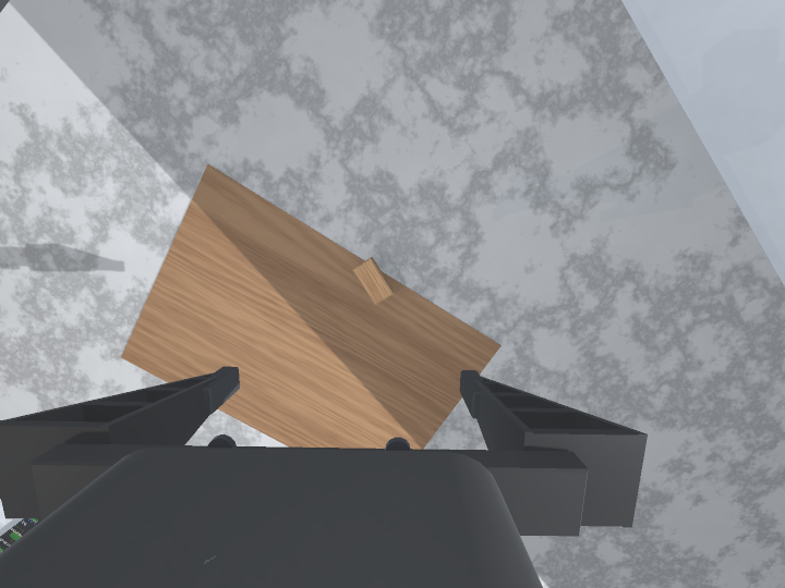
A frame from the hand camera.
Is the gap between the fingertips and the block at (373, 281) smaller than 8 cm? No.
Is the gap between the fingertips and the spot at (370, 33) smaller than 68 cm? Yes.
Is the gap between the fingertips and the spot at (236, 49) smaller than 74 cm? Yes.
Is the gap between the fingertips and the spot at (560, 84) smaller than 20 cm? No.
